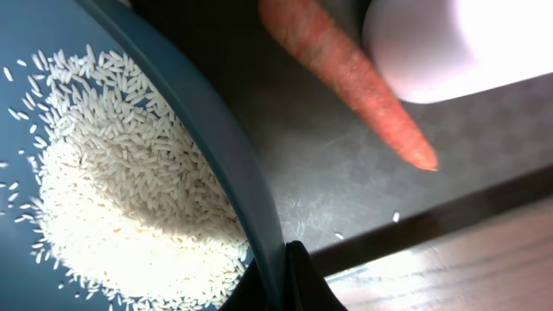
Operator: depth from camera for the surface at column 286, row 95
Answer in cm. Digits only.
Robot: 17.0
Operator: Does the surface at column 9, row 263 or the surface at column 417, row 216 sit farther from the camera?
Robot: surface at column 417, row 216
Operator: What's the z-distance of the surface at column 489, row 66 from the camera (cm)? Digits only.
Robot: 9.0
Operator: Estimate depth: the surface at column 89, row 260. Answer in cm. Digits only.
Robot: 13.5
Operator: Which lies at the greater depth: the surface at column 358, row 84 or the surface at column 169, row 249?
Robot: surface at column 358, row 84
